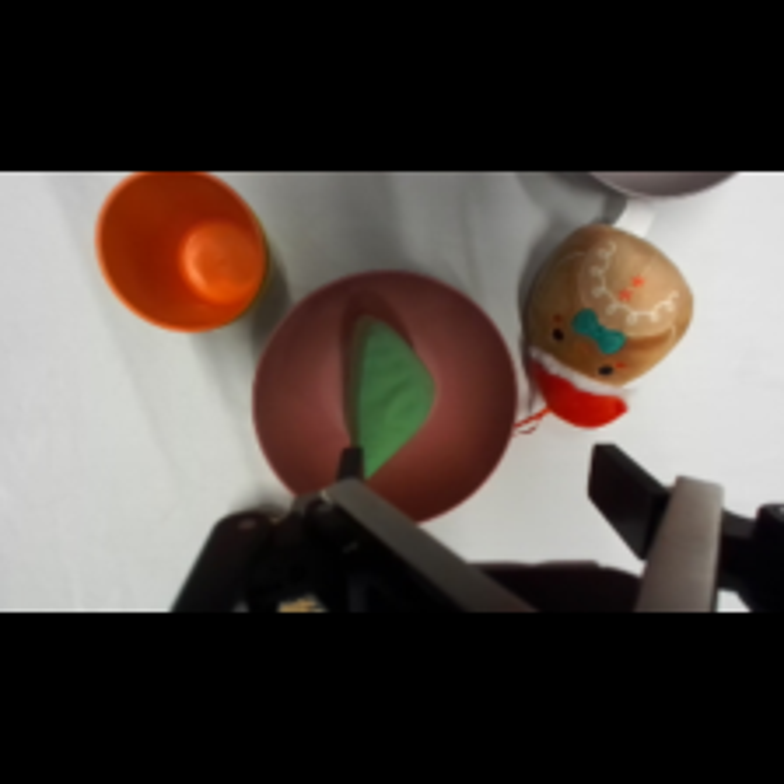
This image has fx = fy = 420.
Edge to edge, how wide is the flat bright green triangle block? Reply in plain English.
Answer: I'd put it at 6.2 centimetres.
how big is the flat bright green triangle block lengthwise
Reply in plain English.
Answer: Approximately 9.7 centimetres.
